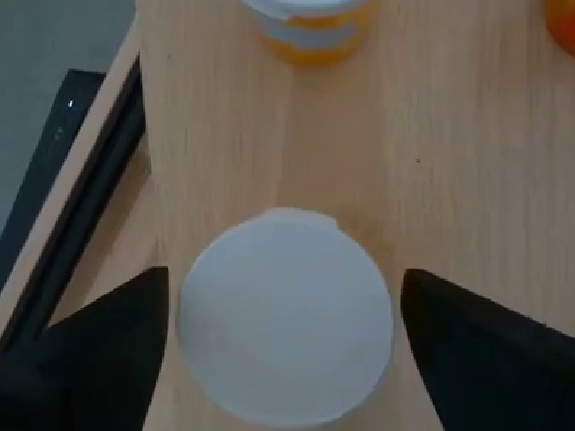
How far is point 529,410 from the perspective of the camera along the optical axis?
70 millimetres

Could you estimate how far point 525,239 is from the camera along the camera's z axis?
15.7 cm

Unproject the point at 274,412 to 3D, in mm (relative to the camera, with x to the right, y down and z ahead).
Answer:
(-3, 41, 97)

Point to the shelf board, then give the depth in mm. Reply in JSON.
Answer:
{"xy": [467, 165], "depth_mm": 156}

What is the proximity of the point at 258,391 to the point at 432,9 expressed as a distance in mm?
127

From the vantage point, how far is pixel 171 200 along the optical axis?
0.527ft

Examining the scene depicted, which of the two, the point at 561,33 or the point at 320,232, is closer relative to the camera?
the point at 320,232

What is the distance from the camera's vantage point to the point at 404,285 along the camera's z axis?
0.361ft

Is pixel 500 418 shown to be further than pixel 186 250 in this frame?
No

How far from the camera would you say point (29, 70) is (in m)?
1.153

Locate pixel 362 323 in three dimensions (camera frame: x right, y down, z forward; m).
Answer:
(0.015, 0.022, 0.095)

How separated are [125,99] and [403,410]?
0.243m

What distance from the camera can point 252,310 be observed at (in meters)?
0.095

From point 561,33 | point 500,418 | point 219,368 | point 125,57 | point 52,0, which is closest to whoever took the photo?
point 500,418

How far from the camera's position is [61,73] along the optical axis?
1.149 metres

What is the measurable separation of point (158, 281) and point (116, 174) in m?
0.232

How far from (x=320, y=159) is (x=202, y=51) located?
2.14 inches

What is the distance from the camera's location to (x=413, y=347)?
0.104 metres
